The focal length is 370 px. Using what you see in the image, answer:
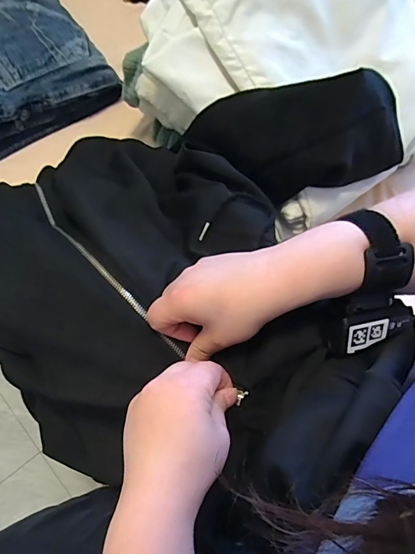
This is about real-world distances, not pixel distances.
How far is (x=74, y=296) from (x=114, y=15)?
649 millimetres

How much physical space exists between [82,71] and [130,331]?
19.29 inches

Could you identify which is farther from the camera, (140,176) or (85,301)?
(140,176)

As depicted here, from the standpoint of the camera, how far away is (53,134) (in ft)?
2.108

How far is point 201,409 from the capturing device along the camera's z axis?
23.3 centimetres

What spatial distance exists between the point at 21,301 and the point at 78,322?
66 mm

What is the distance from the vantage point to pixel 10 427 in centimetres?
83.3

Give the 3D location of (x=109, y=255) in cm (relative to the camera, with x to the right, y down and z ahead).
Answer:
(-9.4, -1.6, 35.3)

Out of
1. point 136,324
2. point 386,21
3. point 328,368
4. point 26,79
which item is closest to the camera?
point 328,368

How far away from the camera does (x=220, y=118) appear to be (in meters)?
0.472

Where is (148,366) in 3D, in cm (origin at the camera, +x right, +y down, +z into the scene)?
(-5.5, 8.4, 32.6)

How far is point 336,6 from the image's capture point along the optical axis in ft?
1.739

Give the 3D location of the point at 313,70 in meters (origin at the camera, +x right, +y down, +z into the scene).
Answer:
(0.122, -0.237, 0.524)

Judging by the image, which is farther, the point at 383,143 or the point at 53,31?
the point at 53,31

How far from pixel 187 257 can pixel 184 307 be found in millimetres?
115

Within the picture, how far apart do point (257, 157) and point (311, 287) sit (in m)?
0.240

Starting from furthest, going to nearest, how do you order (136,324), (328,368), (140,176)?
(140,176) → (136,324) → (328,368)

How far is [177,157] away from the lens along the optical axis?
47.8 cm

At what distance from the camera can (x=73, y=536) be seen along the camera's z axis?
0.351m

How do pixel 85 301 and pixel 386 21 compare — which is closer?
pixel 85 301

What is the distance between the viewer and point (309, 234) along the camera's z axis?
29.9cm

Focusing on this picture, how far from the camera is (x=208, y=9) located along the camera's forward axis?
49.2cm

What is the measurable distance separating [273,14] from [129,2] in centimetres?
40.0
